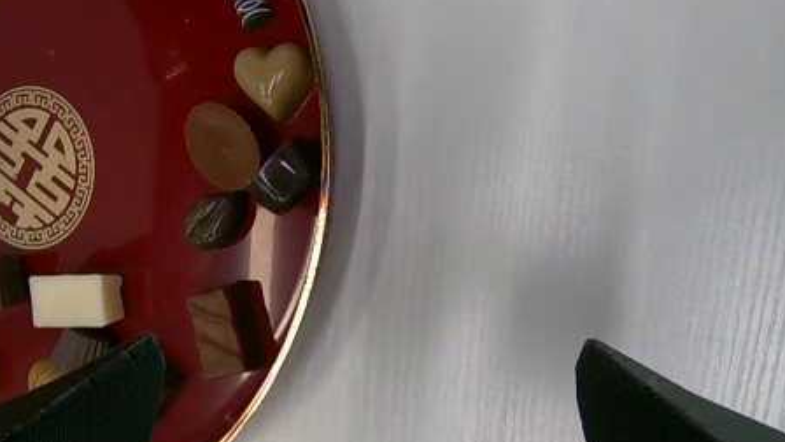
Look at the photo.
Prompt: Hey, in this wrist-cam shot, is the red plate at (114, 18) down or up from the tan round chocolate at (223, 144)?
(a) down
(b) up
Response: (b)

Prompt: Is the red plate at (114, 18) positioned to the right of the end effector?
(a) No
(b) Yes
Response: (a)

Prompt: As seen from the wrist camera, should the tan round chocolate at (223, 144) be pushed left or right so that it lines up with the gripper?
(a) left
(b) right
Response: (b)

